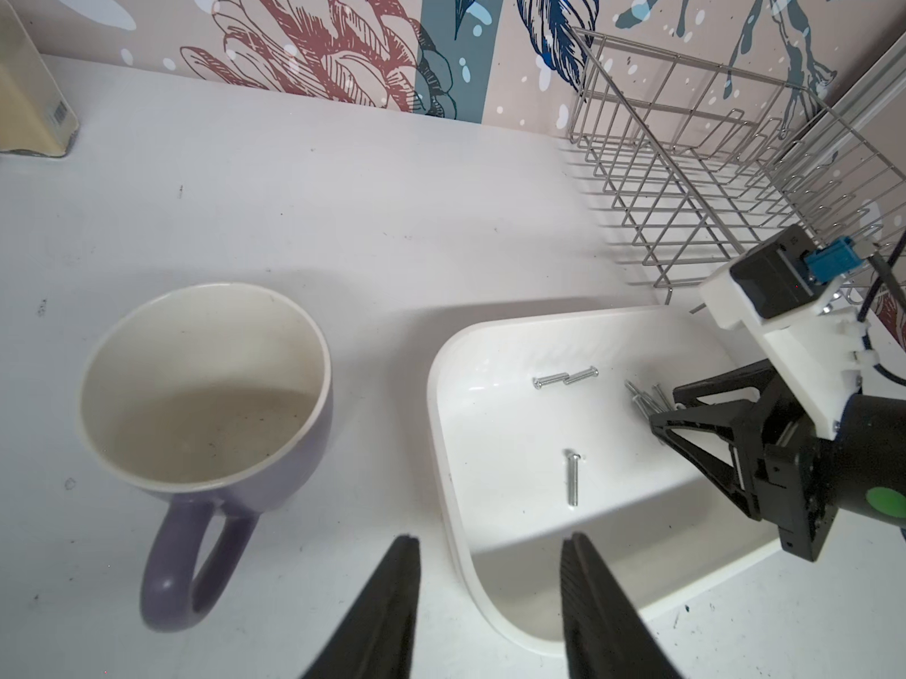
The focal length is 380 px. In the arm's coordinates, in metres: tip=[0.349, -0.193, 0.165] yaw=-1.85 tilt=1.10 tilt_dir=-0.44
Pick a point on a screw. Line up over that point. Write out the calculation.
Screw: at (572, 456)
Spot straight below the gripper: (410, 585)
Gap right in the image ≈ 0.109 m
Gap up in the image ≈ 0.078 m
Image right, in the arm's axes = (cos(yaw), sin(yaw)) = (cos(-1.85), sin(-1.85)) = (-0.276, -0.961)
Image up, in the arm's axes = (-sin(yaw), cos(yaw)) = (0.961, -0.276)
Move = gap right × image right + gap up × image up = 0.109 × (-0.276, -0.961) + 0.078 × (0.961, -0.276) = (0.045, -0.126) m
New position = tip + move = (0.349, -0.193) + (0.045, -0.126) = (0.394, -0.319) m
Distance to move = √(0.045² + (-0.126)²) = 0.134 m
Lined up before the move (within 0.02 m)? 0.134 ≥ 0.02, so no
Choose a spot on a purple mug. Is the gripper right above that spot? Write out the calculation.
Purple mug: at (206, 390)
Spot straight below the gripper: (410, 585)
Gap right in the image ≈ -0.122 m
Gap up in the image ≈ 0.078 m
Image right, in the arm's axes = (cos(yaw), sin(yaw)) = (cos(-1.85), sin(-1.85)) = (-0.276, -0.961)
Image up, in the arm's axes = (-sin(yaw), cos(yaw)) = (0.961, -0.276)
Move = gap right × image right + gap up × image up = -0.122 × (-0.276, -0.961) + 0.078 × (0.961, -0.276) = (0.109, 0.096) m
New position = tip + move = (0.349, -0.193) + (0.109, 0.096) = (0.458, -0.097) m
Distance to move = √(0.109² + 0.096²) = 0.145 m
Lined up (within 0.02 m)? 0.145 ≥ 0.02, so no
